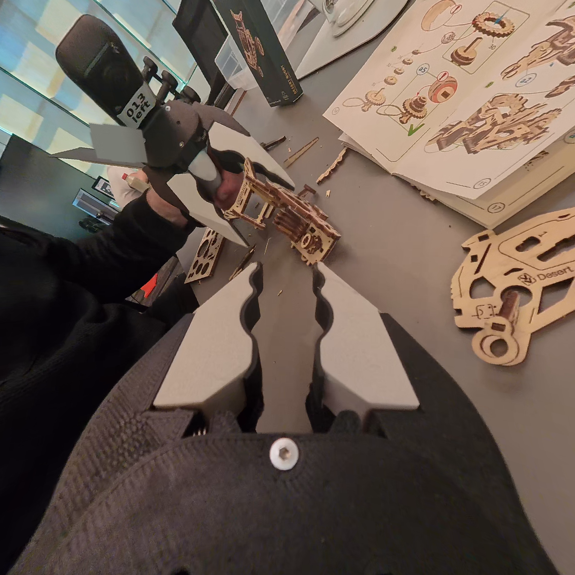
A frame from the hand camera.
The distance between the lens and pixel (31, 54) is 129.7 in.
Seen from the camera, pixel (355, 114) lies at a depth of 7.6 in.
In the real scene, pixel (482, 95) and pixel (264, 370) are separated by 9.2 in, point to point.
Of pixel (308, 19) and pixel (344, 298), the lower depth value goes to pixel (344, 298).
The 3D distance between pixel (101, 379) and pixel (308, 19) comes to 30.6 in.
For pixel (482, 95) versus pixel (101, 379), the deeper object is pixel (101, 379).
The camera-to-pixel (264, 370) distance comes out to 7.7 in.
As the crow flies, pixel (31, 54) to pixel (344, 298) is 225.2 in.
